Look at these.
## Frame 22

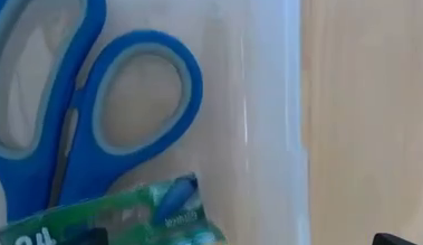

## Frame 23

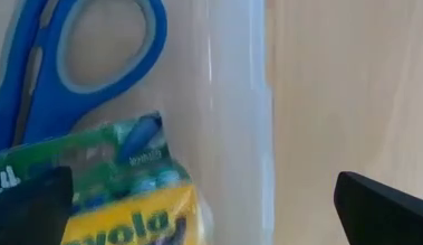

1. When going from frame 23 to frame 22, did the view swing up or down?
Up
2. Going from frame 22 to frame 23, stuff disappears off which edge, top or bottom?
Top
